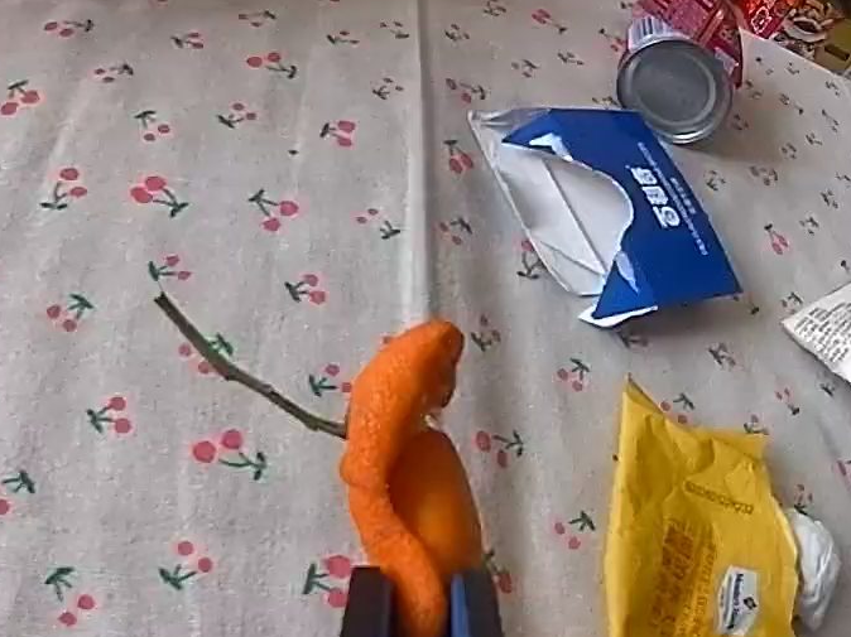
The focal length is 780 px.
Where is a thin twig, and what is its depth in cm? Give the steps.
Position in the image: (222, 365)
Edge pixels: (163, 312), (327, 434)
Size in the image = sqrt((327 - 163)^2 + (434 - 312)^2) = 204 px
Physical size: about 5.7 cm
Depth = focal length * physical size / size in the image = 780 * 5.7 / 204 = 21.8 cm
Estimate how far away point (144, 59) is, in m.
0.247
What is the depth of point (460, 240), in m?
0.254
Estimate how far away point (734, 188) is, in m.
0.328
